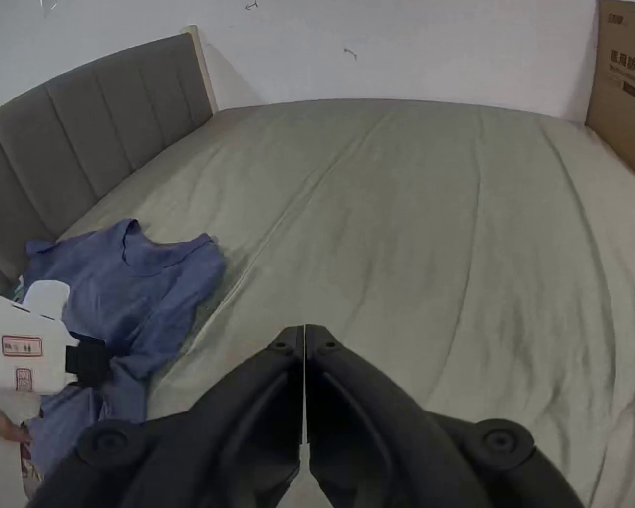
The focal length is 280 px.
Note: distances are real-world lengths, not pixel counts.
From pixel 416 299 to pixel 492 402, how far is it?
14.1 centimetres

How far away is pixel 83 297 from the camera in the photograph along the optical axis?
0.34 meters

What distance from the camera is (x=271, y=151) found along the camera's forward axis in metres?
0.61

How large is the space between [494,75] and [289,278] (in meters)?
0.93

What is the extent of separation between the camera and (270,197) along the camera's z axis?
47.2 centimetres

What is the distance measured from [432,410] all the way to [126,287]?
1.351 feet

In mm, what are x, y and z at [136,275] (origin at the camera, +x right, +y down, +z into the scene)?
(-273, 41, 367)

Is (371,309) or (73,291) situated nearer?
(371,309)

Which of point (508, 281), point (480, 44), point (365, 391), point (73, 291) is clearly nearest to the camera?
point (365, 391)

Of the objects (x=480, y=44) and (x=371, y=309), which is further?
(x=480, y=44)

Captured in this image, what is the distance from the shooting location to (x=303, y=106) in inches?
33.75

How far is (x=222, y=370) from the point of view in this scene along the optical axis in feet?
0.87

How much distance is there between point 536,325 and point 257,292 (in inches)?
13.00

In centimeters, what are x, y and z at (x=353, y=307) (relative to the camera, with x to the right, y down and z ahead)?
(3.9, 6.0, 30.4)

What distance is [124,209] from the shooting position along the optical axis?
51.6cm

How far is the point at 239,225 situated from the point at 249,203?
6.0cm

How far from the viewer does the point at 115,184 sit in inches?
24.48

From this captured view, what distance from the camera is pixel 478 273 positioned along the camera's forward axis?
0.31m

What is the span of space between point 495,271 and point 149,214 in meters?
0.59

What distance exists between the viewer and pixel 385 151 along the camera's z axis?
21.66 inches

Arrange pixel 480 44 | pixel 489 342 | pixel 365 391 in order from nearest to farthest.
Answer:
pixel 365 391
pixel 489 342
pixel 480 44

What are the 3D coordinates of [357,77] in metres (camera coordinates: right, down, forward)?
(0.145, -0.597, 0.814)
